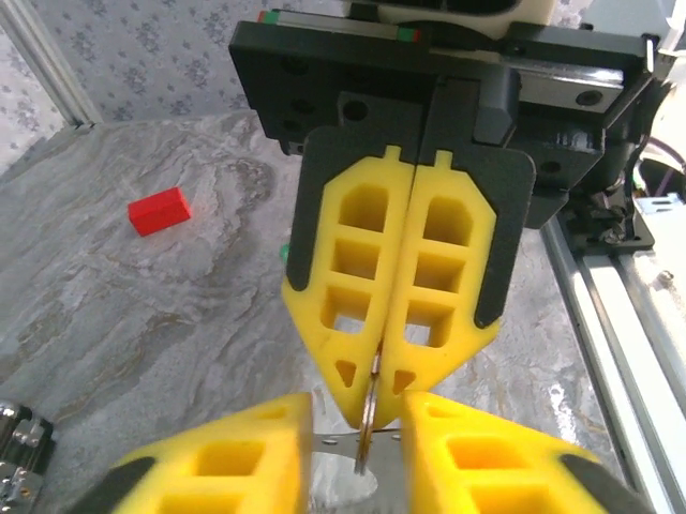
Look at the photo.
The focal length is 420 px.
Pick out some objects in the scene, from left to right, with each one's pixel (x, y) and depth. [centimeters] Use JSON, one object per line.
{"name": "red block", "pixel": [149, 215], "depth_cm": 46.5}
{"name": "green object", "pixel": [271, 17], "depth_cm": 10.4}
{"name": "green object", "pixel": [404, 34], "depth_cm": 10.1}

